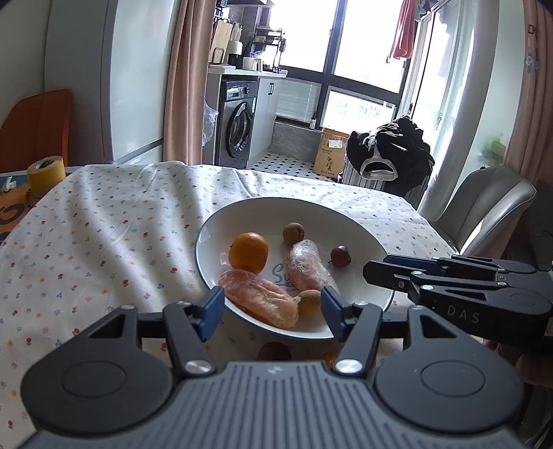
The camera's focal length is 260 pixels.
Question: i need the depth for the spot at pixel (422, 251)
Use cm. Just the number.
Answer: 35.9

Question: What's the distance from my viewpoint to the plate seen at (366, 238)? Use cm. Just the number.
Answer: 30.1

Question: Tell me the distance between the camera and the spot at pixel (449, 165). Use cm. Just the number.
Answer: 103.5

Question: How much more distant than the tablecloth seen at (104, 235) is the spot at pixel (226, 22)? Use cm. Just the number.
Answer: 95.1

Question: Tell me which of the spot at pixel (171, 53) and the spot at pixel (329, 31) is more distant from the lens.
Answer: spot at pixel (329, 31)

